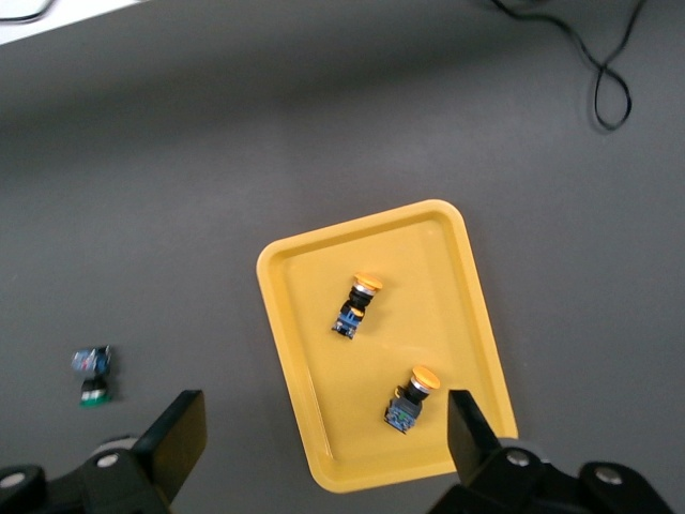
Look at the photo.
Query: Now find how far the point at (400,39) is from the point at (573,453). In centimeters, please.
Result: 57 centimeters
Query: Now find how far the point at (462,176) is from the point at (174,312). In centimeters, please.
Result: 43 centimeters
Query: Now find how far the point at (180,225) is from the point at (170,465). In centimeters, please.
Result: 49 centimeters
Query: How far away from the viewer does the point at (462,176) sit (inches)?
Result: 21 inches
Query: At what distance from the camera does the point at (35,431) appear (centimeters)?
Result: 62 centimeters
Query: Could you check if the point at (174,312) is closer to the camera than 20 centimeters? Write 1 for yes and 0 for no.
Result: 0
